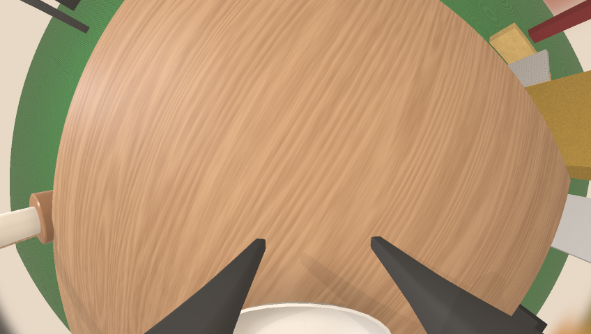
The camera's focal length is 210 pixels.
Q1. The spot at (325, 21) is how far from the camera?
A1. 0.149 meters

Q2. What's the depth to the spot at (213, 194)?
A2. 0.159 meters

Q3. What depth would a depth sensor at the camera report for the spot at (126, 275)?
A3. 0.168 meters

Q4. Where along the depth axis is the spot at (144, 56), counting from the camera?
A4. 0.153 meters

Q5. how far is it the spot at (144, 56) to the spot at (213, 194)
A5. 0.158 meters

